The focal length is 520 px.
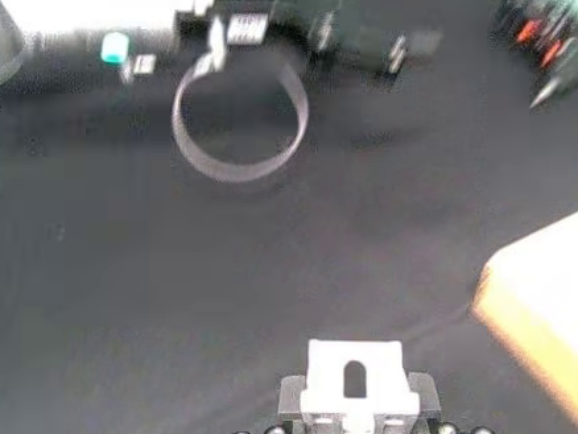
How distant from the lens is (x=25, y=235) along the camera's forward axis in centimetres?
33.6

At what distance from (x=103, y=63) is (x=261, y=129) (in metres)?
0.18

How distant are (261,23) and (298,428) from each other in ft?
0.74

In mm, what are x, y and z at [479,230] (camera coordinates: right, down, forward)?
(122, 8, 325)

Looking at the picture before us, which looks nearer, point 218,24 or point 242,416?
point 242,416

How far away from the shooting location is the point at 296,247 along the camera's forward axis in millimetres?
319

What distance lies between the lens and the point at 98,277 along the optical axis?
0.31 metres

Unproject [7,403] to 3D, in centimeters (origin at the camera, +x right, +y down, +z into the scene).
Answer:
(-13.6, 9.0, 25.6)

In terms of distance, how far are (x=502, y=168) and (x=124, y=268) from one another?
0.869 feet

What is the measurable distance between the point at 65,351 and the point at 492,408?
0.22m

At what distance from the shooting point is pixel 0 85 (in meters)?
0.47

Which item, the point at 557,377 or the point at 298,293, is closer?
the point at 557,377

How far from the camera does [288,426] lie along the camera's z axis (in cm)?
14.3

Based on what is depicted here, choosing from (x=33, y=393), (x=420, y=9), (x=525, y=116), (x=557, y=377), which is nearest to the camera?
(x=557, y=377)

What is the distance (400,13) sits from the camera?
55.2 cm

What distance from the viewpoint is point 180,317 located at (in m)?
0.29

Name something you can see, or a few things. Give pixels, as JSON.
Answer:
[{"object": "angle iron", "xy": [354, 396]}]

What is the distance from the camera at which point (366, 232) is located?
32.6cm
